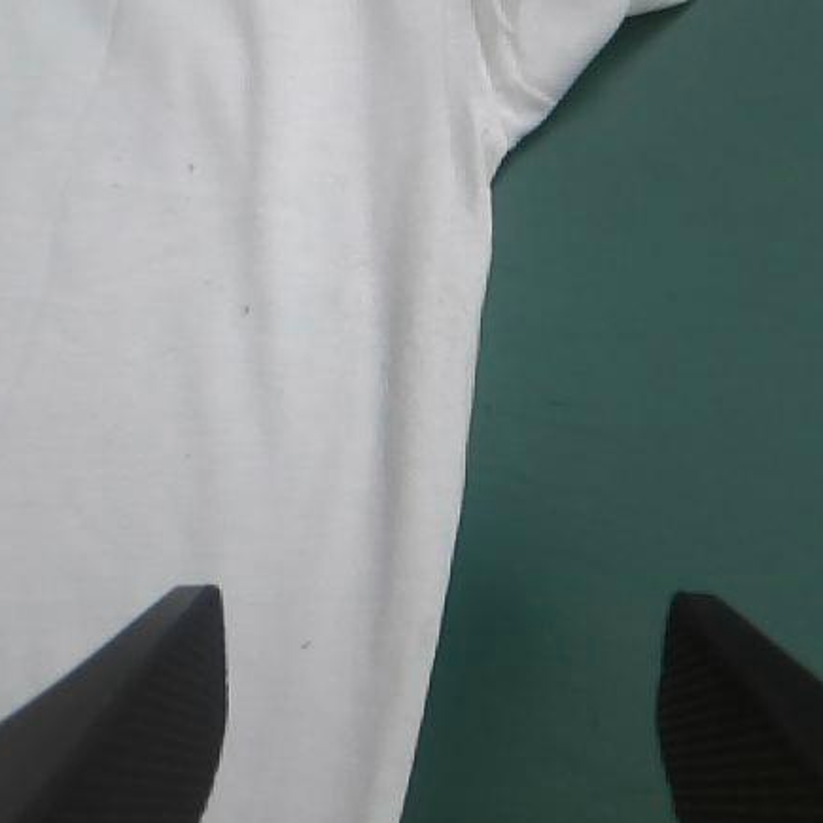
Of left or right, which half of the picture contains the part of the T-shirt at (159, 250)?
left
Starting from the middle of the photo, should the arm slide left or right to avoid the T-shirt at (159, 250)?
right
